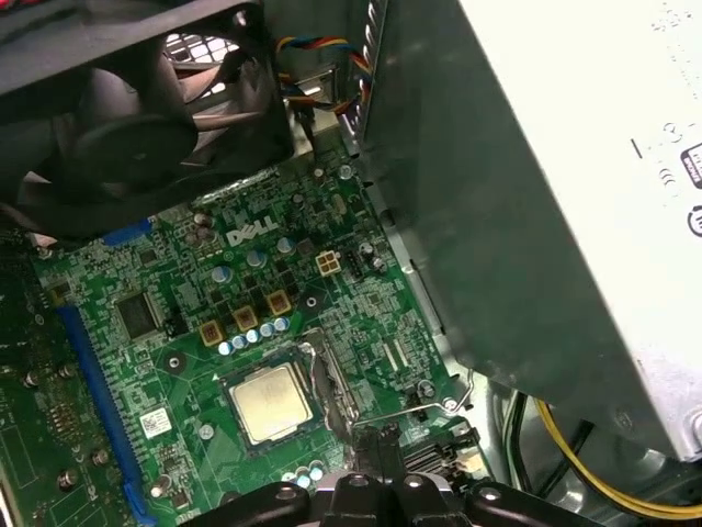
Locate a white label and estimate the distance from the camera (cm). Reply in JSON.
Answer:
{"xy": [570, 220], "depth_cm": 8.8}

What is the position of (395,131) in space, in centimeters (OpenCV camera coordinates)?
(1.8, -5.4, 17.0)

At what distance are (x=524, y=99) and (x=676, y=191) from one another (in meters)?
0.036

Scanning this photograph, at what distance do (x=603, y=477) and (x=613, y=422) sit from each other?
0.168 m

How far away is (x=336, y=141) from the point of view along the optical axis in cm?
22.5

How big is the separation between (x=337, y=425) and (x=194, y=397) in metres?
0.072

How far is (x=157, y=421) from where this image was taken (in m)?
0.214

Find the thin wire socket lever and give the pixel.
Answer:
[439,407]

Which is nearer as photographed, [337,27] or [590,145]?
[590,145]

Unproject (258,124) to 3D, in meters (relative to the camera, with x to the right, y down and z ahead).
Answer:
(-0.033, -0.052, 0.155)

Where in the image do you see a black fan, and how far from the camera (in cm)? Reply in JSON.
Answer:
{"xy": [144, 122], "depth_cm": 11.7}

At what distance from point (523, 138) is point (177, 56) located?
0.118 meters

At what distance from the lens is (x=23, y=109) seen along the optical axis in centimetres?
9.6

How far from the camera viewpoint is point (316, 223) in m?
0.228

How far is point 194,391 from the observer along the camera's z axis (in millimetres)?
217

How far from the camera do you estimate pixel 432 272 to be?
207 mm

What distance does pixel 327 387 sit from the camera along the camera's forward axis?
0.217 meters

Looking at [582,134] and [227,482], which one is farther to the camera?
[227,482]

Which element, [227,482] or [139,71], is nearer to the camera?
[139,71]

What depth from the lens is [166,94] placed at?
0.122 meters
